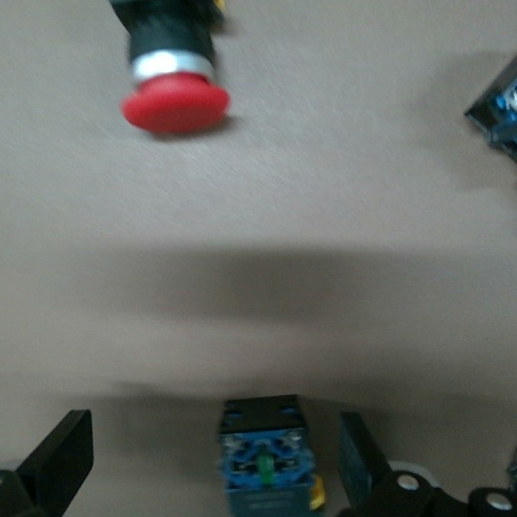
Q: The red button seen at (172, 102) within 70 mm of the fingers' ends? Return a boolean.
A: false
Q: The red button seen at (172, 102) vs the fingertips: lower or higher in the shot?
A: higher
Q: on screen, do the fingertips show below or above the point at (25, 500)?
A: above
